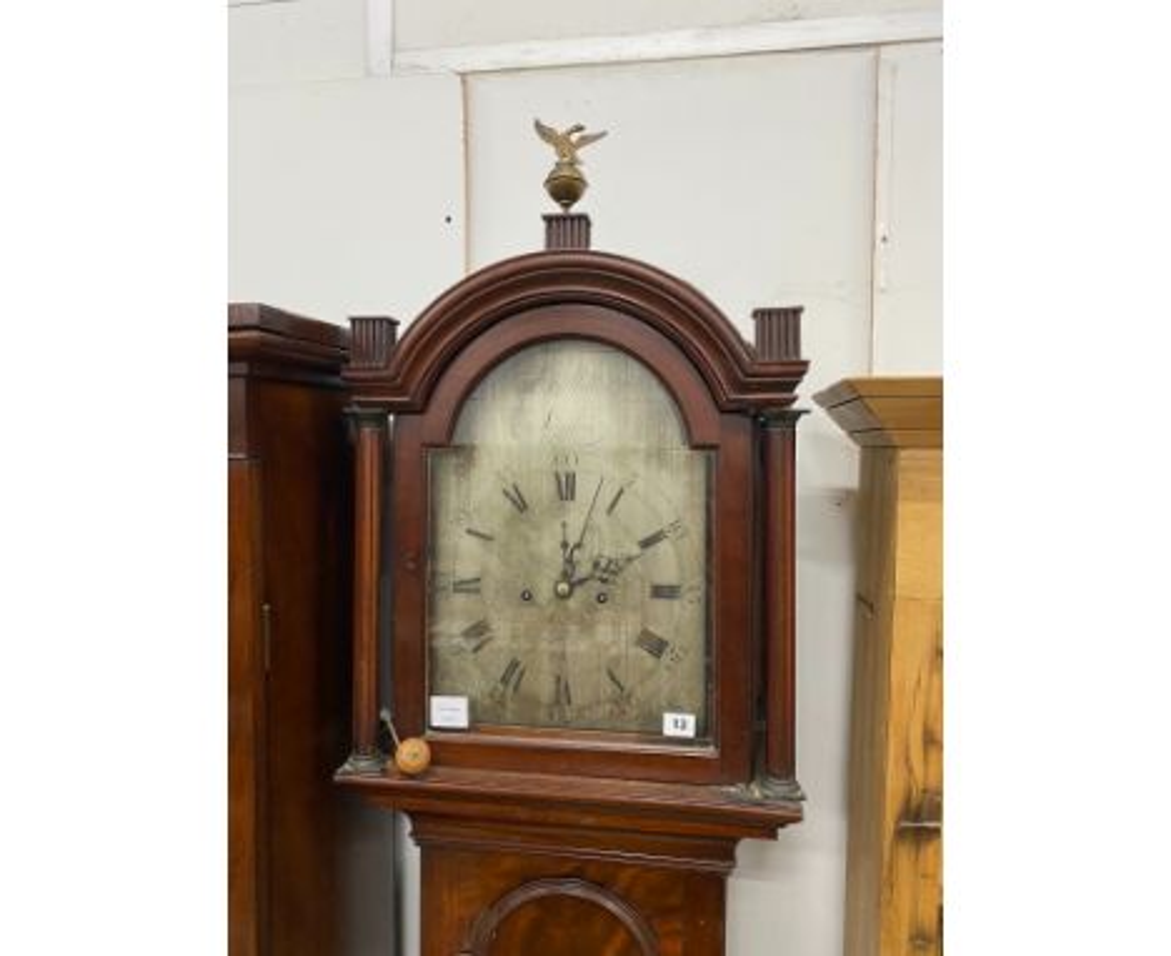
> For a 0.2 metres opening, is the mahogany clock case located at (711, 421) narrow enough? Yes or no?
No.
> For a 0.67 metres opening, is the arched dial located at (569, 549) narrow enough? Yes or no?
Yes.
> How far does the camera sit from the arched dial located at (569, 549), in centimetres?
116.0 centimetres.
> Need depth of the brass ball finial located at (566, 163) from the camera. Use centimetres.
113.9 centimetres.
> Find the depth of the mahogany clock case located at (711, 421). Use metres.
1.122 metres.
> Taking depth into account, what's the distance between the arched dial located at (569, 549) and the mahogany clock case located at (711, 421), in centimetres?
20.6 centimetres.
